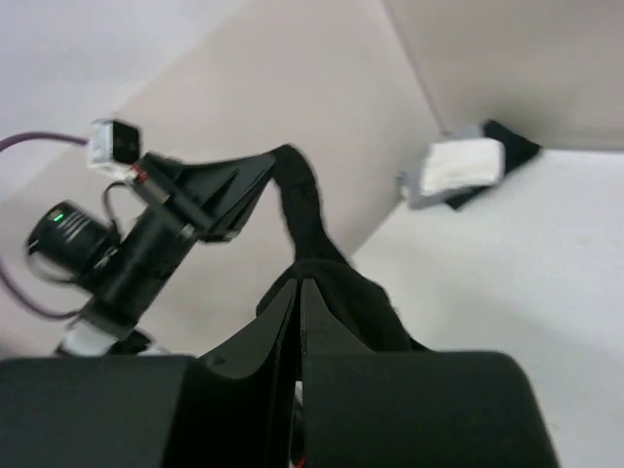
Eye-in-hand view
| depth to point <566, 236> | 626 millimetres |
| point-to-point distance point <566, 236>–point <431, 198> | 289 millimetres |
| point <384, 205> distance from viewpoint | 1027 millimetres |
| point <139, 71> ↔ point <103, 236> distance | 434 millimetres |
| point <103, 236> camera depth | 350 millimetres |
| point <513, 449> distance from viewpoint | 28 millimetres |
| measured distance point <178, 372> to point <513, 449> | 27 millimetres |
